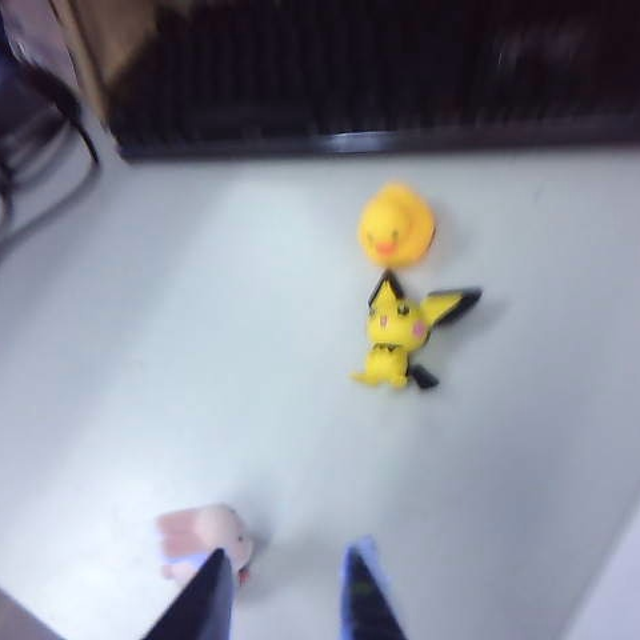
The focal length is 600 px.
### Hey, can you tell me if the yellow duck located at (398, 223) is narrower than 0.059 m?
yes

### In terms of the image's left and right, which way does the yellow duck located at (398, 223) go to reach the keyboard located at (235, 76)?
left

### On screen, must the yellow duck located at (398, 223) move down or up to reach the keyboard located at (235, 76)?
up

